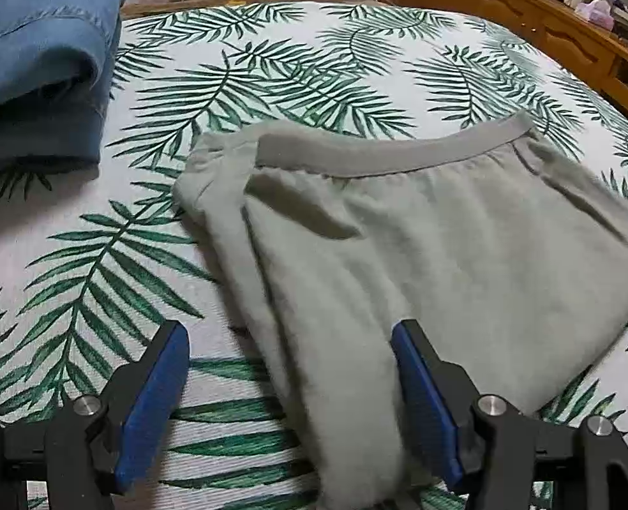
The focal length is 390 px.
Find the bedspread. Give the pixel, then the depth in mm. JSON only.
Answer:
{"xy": [44, 263], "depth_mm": 135}

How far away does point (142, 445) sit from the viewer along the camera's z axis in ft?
0.245

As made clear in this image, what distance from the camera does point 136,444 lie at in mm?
71

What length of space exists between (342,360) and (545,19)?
1654 mm

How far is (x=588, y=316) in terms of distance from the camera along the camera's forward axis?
132 mm

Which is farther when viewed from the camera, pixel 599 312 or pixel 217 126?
pixel 217 126

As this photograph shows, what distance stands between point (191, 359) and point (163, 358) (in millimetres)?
27

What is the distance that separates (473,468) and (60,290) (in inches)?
5.78

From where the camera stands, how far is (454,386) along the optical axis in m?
0.087

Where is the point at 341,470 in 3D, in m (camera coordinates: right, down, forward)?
(0.008, 0.055, 0.091)

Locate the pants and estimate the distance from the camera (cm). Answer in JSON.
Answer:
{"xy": [427, 250], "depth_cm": 14.3}

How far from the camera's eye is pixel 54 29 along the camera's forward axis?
123 mm

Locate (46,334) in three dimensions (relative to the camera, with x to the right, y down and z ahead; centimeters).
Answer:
(-9.6, 3.1, 11.7)

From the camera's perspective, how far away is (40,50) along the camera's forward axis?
0.117m

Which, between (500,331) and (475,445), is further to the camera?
(500,331)

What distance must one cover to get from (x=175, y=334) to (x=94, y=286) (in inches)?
1.98

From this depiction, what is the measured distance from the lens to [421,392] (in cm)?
9.2

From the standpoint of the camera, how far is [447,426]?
0.076m

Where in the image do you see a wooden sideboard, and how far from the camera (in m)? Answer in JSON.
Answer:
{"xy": [523, 7], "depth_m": 1.203}

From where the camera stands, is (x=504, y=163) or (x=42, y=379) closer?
(x=42, y=379)
